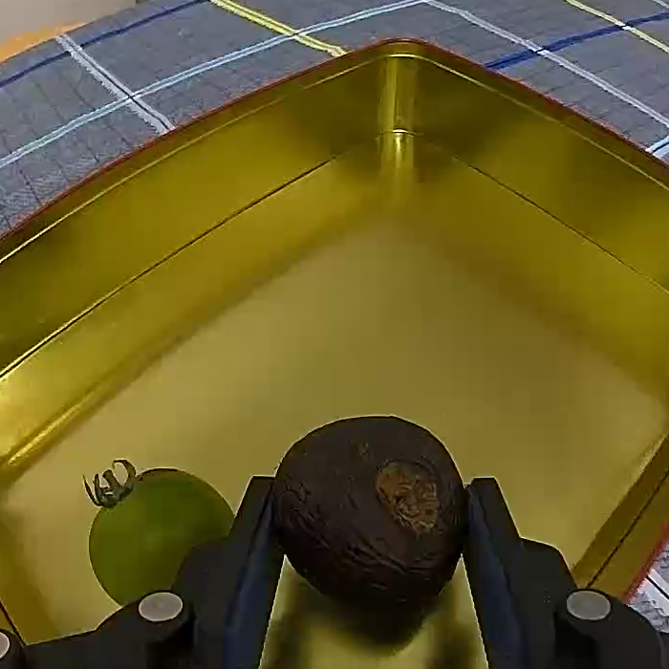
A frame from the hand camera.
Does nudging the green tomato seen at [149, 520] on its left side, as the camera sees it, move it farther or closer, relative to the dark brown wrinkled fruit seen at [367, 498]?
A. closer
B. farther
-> A. closer
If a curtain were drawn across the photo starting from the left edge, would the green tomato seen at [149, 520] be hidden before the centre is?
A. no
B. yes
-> B. yes
